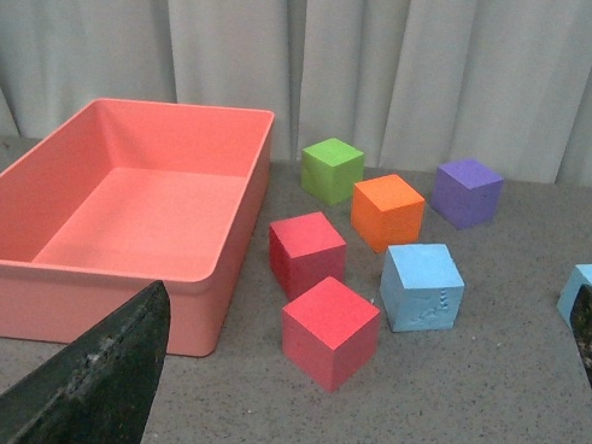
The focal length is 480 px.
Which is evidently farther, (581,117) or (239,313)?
(581,117)

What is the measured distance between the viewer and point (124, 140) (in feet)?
2.230

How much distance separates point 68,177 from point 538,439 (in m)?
0.563

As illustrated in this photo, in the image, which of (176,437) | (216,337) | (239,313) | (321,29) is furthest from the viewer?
(321,29)

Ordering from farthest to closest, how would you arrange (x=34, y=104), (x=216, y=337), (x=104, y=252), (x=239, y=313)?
1. (x=34, y=104)
2. (x=104, y=252)
3. (x=239, y=313)
4. (x=216, y=337)

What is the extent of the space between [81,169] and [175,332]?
31.3 cm

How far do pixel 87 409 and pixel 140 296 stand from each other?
25mm

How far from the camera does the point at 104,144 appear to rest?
672 mm

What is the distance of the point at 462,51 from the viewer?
2.005ft

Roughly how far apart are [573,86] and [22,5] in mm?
772

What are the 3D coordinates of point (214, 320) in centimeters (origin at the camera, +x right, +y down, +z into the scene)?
(-6.9, 8.3, 41.4)

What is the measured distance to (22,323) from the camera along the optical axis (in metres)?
0.429

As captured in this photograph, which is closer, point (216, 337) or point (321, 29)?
point (216, 337)

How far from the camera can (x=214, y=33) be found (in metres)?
0.648

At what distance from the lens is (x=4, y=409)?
0.067 m

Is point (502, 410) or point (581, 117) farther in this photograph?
point (581, 117)

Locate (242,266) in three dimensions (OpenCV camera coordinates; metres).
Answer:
(-0.058, 0.048, 0.538)

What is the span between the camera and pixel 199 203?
63.5cm

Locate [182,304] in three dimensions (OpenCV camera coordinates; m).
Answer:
(-0.088, 0.064, 0.382)

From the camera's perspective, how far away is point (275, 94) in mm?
685

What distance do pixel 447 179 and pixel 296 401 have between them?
0.346m

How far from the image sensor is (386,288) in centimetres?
47.6

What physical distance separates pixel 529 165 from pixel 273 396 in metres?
0.524
